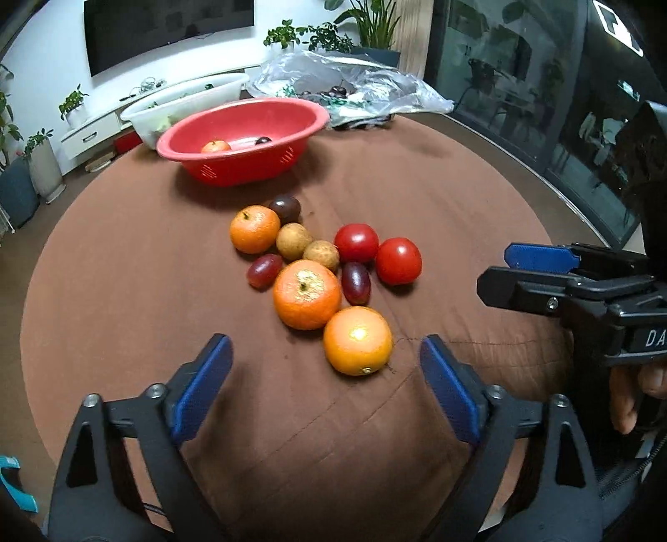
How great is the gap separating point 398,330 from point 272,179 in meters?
0.197

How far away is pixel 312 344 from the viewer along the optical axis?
14.8cm

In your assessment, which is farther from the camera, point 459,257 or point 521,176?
point 521,176

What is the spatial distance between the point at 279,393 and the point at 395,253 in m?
0.109

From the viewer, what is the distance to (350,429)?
0.380 feet

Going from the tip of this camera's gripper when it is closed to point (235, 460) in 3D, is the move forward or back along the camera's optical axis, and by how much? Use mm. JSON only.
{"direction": "back", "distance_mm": 29}

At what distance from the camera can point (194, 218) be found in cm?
21.6

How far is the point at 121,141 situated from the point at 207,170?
80.50 inches

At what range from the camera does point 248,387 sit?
12.9 cm

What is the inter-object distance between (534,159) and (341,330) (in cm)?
231.2

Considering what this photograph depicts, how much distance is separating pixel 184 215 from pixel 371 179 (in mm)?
196

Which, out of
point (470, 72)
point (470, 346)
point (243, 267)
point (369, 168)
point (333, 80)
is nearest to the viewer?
point (470, 346)

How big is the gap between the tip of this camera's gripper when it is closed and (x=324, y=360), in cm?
2.2

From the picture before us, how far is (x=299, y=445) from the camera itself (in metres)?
0.110

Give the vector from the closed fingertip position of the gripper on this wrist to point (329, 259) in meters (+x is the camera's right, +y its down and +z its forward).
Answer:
(0.003, -0.040, 0.032)

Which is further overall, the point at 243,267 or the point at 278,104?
the point at 278,104

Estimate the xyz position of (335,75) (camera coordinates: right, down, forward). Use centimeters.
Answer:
(1.8, -35.1, 37.6)

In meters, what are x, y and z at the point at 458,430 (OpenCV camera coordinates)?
(0.045, 0.056, 0.066)

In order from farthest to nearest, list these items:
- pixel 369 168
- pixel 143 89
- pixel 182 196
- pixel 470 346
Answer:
pixel 143 89, pixel 369 168, pixel 182 196, pixel 470 346

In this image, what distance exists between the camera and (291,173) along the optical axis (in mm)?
264

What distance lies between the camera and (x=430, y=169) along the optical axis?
0.290m

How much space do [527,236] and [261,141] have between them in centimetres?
32.6

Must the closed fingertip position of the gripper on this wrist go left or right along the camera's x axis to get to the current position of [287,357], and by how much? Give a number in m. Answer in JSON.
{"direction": "left", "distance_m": 0.022}

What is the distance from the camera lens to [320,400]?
12.6 centimetres

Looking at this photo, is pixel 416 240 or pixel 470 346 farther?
pixel 416 240

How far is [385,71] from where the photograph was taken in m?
0.322

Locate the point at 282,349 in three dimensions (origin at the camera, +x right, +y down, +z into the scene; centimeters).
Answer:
(-2.6, 4.8, 14.4)
